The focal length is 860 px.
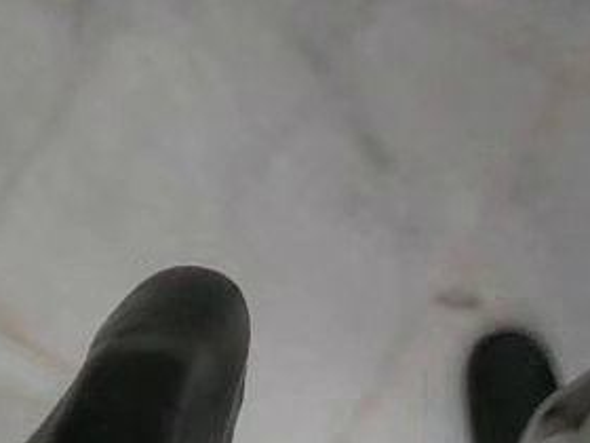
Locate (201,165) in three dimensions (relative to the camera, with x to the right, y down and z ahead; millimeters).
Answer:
(-70, -42, 663)

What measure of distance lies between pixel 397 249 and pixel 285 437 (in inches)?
6.46

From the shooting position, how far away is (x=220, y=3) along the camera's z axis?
66.5 centimetres

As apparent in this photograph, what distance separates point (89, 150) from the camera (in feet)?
2.215

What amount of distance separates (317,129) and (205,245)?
0.122m

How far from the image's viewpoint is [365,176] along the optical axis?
2.115ft

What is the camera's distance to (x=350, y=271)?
64.4 centimetres

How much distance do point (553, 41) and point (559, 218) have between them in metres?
0.133

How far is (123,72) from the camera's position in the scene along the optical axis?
67.3 cm

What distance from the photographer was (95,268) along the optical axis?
0.672 m

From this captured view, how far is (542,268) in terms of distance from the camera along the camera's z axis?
0.625 metres

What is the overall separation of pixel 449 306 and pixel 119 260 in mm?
254

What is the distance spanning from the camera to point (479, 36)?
637mm

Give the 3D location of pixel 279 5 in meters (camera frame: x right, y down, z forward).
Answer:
(-0.011, -0.165, 0.658)

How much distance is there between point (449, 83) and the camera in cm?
63.8

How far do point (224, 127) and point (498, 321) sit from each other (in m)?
0.253

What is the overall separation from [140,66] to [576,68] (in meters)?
0.331

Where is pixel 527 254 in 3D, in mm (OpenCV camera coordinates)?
(173, 24, 627)
